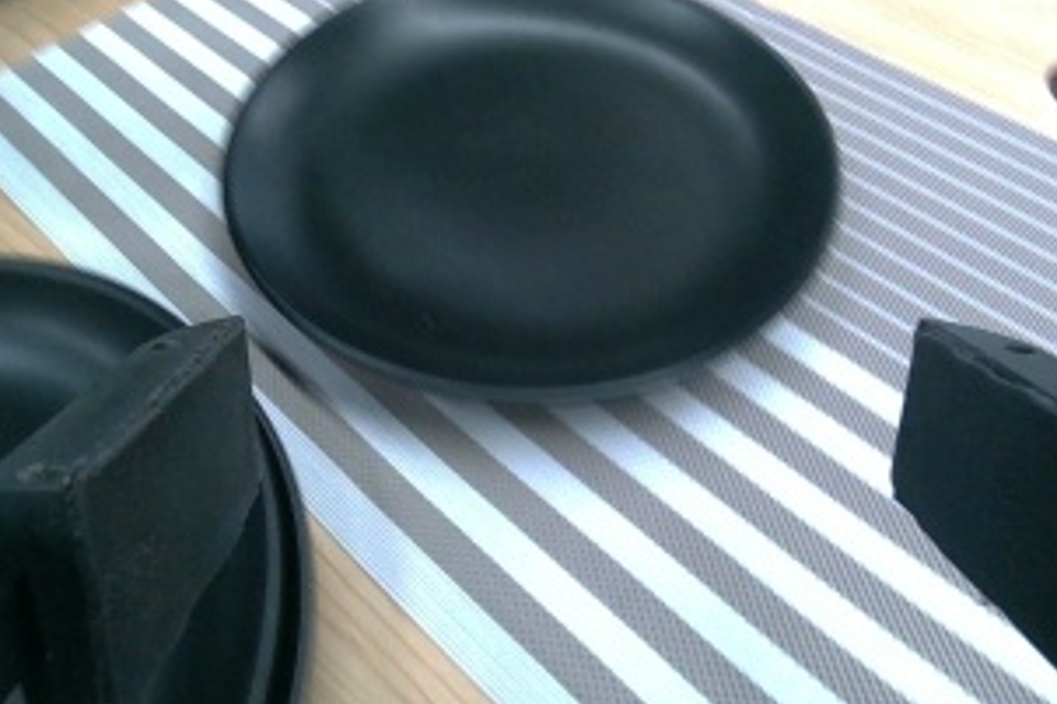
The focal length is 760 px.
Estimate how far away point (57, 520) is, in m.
0.06
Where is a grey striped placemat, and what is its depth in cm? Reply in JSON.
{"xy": [747, 523], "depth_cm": 21.4}
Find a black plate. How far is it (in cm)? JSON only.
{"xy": [537, 162], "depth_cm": 28.5}
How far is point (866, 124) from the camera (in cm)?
30.9
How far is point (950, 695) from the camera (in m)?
0.19
